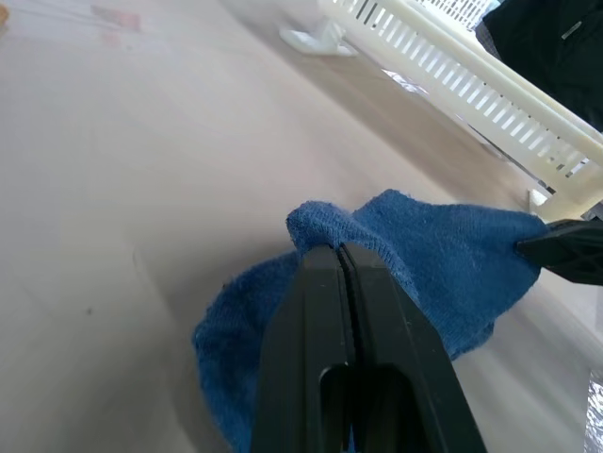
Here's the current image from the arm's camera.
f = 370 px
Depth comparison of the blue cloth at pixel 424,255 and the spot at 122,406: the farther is the blue cloth at pixel 424,255.
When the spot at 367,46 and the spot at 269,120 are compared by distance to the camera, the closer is the spot at 269,120.
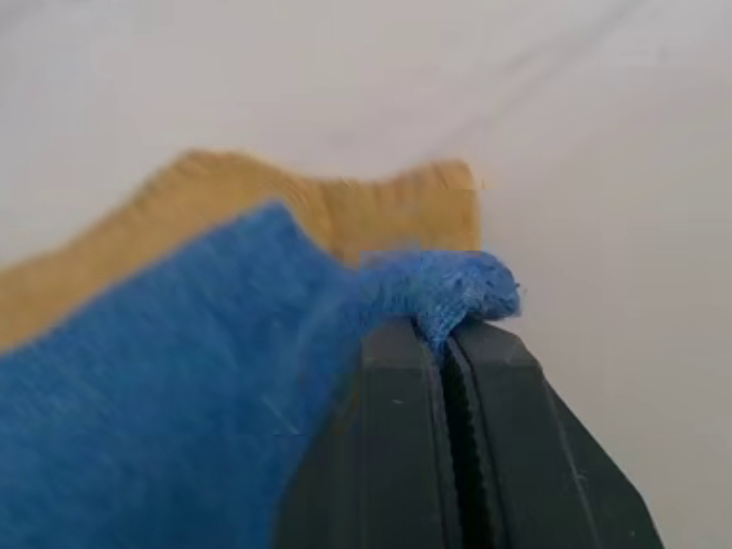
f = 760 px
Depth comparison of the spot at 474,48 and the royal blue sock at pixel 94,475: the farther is the spot at 474,48.
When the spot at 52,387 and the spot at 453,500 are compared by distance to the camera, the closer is the spot at 453,500.
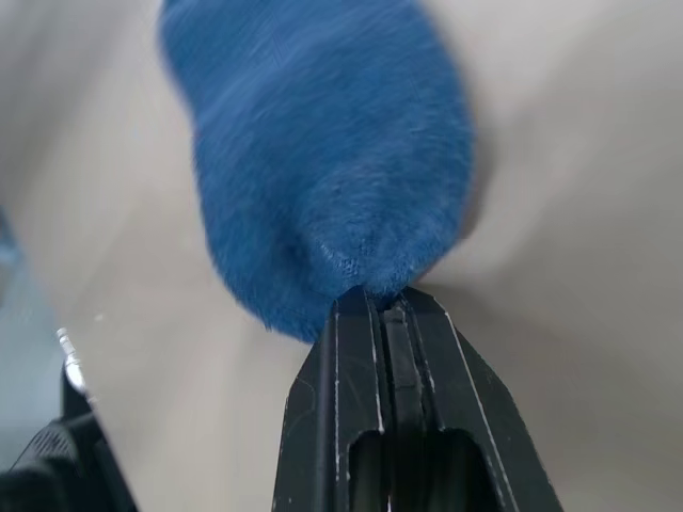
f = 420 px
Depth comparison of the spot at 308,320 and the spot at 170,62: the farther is the spot at 170,62.
